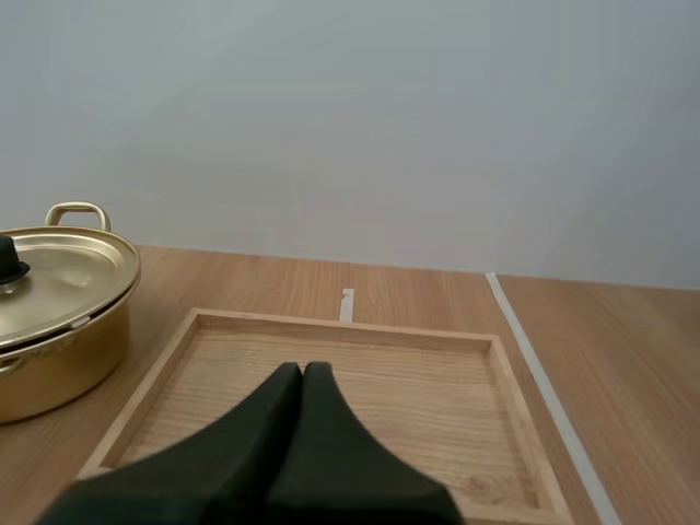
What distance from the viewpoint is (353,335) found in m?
0.352

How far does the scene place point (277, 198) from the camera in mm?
462

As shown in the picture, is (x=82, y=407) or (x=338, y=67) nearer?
(x=82, y=407)

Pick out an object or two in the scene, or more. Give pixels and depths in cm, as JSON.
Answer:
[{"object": "wooden tray", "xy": [339, 328], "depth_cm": 35.0}]

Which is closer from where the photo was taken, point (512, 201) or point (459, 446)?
point (459, 446)

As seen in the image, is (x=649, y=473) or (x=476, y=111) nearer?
(x=649, y=473)

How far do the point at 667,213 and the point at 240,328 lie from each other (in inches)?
17.86

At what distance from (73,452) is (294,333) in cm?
16.7

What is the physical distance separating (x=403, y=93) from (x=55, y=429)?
385 millimetres

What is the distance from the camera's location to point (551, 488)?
0.231m

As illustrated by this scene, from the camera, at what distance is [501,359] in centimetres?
32.5

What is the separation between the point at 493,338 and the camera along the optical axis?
0.349 metres

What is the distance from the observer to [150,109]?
1.384 ft

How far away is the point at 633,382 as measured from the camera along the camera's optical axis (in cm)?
34.7

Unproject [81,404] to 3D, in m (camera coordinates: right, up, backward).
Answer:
(-0.188, -0.095, -0.290)

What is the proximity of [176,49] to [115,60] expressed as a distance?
0.062 meters

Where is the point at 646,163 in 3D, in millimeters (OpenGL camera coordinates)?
(296, 104, -422)

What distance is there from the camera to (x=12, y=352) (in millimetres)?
234
